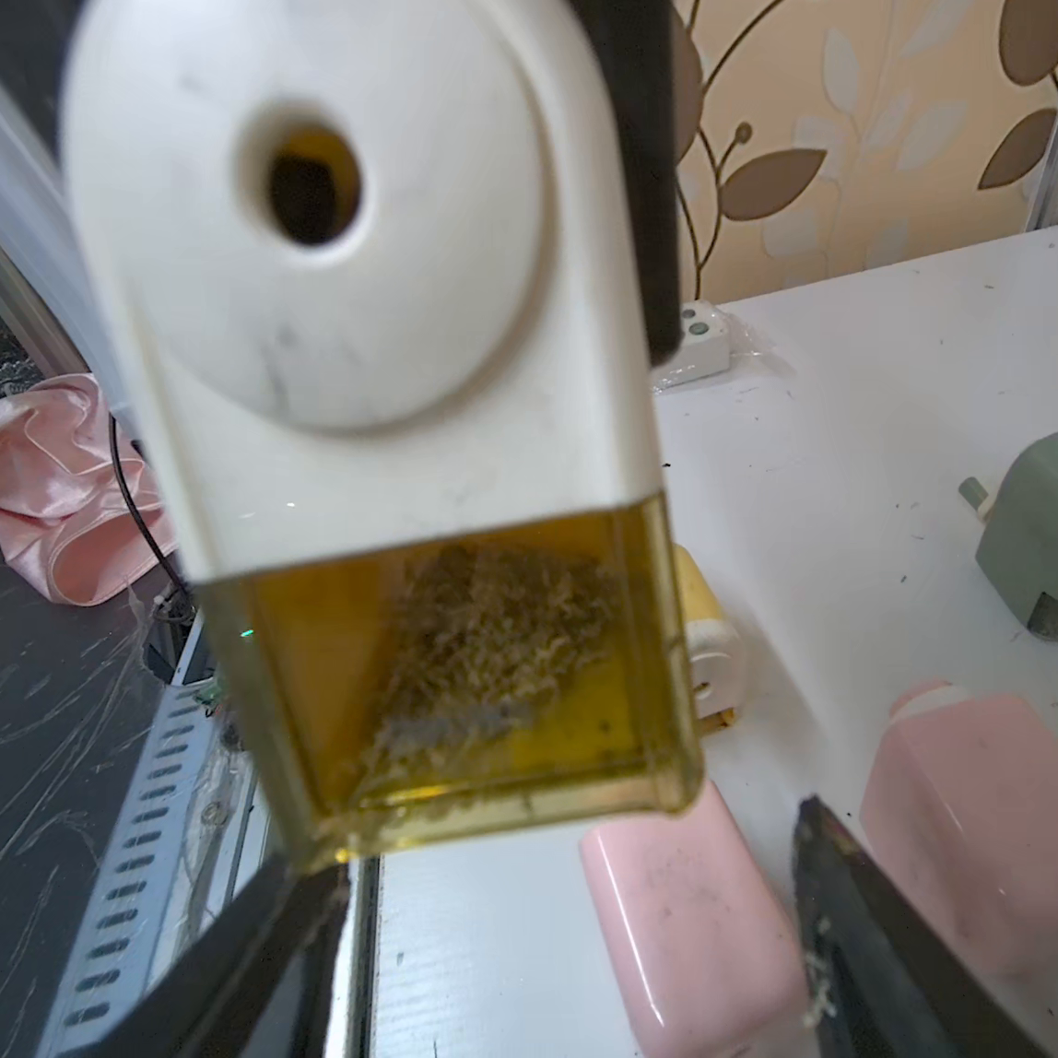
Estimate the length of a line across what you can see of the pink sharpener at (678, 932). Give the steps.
Physical size ≈ 5.1 cm
Opposite edges: (609, 955), (777, 901)
Size in the image = √((777 - 609)² + (955 - 901)²) = 176 px
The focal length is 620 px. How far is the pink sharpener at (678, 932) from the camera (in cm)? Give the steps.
Distance from the camera = focal length · physical size / size in the image = 620 · 5.1 / 176 = 18.0 cm
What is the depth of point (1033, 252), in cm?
59.4
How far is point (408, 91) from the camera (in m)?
0.047
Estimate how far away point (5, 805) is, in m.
0.328
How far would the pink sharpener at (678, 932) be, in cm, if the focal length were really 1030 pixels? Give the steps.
Distance from the camera = focal length · physical size / size in the image = 1030 · 5.1 / 176 = 29.8 cm
